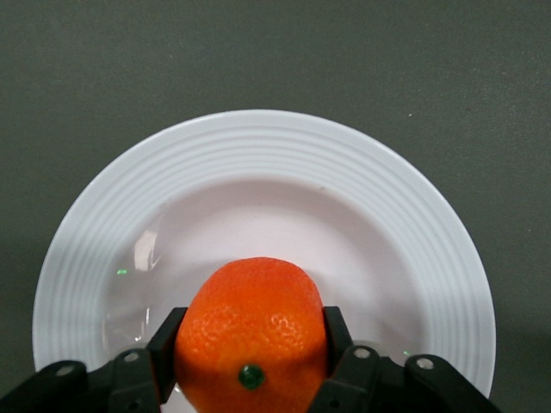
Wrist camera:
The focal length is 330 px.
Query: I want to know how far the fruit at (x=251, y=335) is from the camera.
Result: ~0.122 m
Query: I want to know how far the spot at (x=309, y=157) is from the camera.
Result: ~0.157 m
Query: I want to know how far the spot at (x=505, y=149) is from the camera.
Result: ~0.180 m
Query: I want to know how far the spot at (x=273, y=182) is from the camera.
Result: ~0.164 m
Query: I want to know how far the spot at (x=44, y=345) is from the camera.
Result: ~0.161 m
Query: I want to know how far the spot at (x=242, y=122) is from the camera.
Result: ~0.154 m
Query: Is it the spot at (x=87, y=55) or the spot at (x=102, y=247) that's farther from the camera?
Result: the spot at (x=87, y=55)
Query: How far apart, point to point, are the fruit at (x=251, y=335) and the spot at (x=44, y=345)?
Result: ~0.113 m
